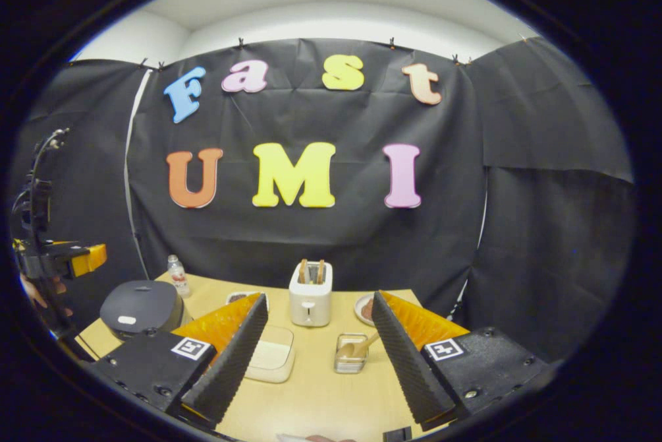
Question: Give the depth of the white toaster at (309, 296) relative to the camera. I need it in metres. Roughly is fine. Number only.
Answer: 0.56

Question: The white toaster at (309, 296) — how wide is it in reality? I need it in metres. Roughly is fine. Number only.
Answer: 0.12

